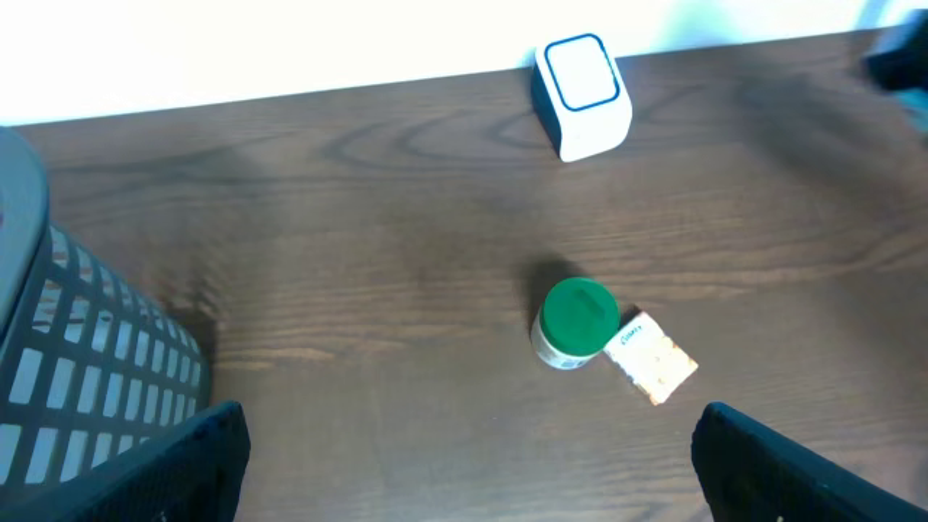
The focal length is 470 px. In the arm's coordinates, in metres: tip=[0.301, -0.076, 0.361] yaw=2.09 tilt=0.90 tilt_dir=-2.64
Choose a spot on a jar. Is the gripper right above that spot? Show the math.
Jar: at (574, 326)
Spot straight below the gripper: (455, 471)
Error right in the picture ~ 0.100 m
Error up in the picture ~ 0.113 m
Picture right, in the arm's axes = (cos(yaw), sin(yaw)) = (cos(2.09), sin(2.09)) = (-0.496, 0.868)
Picture up, in the arm's axes = (-sin(yaw), cos(yaw)) = (-0.868, -0.496)
Move = error right * picture right + error up * picture up = 0.100 * (-0.496, 0.868) + 0.113 * (-0.868, -0.496) = (-0.148, 0.031) m
Goal = tip + move = (0.301, -0.076) + (-0.148, 0.031) = (0.153, -0.045) m
Distance to move = sqrt((-0.148)**2 + 0.031**2) = 0.151 m
Lined up (within 0.02 m)? 0.151 >= 0.02, so no
